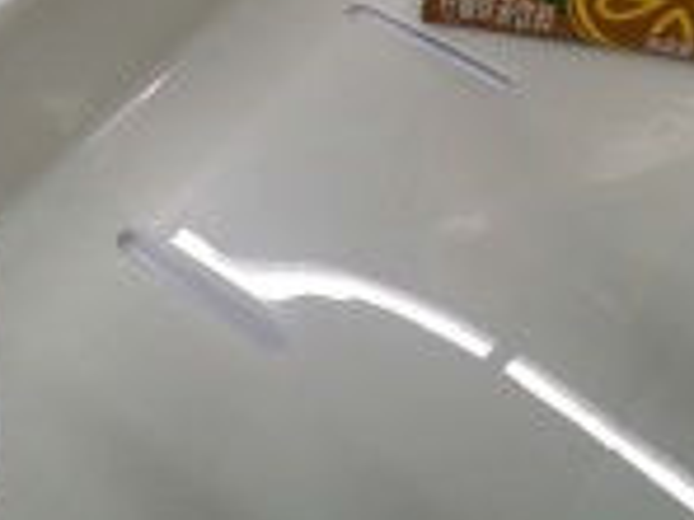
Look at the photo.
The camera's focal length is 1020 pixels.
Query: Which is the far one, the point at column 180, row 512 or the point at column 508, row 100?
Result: The point at column 508, row 100
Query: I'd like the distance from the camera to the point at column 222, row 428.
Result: ~15.3 centimeters
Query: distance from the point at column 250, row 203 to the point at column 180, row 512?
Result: ~5.2 centimeters
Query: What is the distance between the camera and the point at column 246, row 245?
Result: ~16.7 centimeters
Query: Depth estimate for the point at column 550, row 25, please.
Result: ~18.1 centimeters
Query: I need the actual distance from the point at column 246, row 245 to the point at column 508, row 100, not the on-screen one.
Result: ~5.3 centimeters
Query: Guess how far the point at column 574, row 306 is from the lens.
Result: ~16.1 centimeters
